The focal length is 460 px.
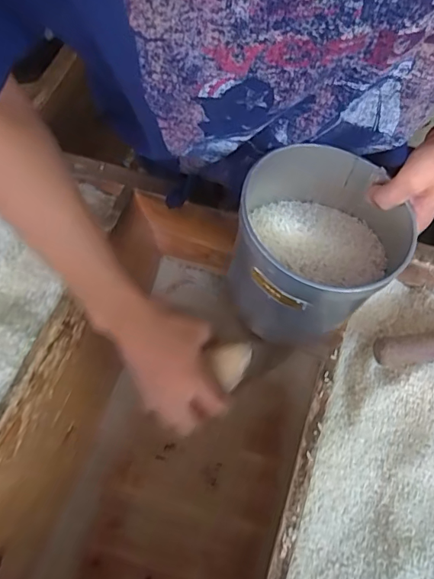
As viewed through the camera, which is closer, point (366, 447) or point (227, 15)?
point (227, 15)

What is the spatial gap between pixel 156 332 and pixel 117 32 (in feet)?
0.91

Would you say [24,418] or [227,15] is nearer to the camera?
[227,15]

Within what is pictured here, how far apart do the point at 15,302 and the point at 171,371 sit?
0.620 feet

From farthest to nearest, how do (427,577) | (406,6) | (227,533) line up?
(227,533) > (427,577) > (406,6)

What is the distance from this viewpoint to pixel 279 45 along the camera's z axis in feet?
0.82

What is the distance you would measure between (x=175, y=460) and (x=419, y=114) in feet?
1.80

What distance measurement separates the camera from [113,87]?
0.29 meters

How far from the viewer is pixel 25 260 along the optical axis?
1.800ft

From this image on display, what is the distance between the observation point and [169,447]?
0.68 m

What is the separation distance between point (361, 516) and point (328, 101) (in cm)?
39.7

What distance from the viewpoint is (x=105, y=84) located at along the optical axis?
295 mm

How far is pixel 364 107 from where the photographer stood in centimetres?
32.8

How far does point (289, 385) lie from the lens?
27.04 inches

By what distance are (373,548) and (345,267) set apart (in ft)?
0.94

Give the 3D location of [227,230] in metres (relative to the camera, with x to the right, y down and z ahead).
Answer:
(0.019, -0.075, 0.601)

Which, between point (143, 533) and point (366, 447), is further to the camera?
point (143, 533)

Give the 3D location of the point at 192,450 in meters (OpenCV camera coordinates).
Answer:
(-0.028, 0.230, 0.672)

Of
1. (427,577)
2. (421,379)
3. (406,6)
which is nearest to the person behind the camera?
(406,6)

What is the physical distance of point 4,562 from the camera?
551mm

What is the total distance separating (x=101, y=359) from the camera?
0.64m

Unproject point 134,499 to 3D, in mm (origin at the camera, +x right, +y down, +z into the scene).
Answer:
(-104, 286, 656)

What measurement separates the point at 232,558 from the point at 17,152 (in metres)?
0.52
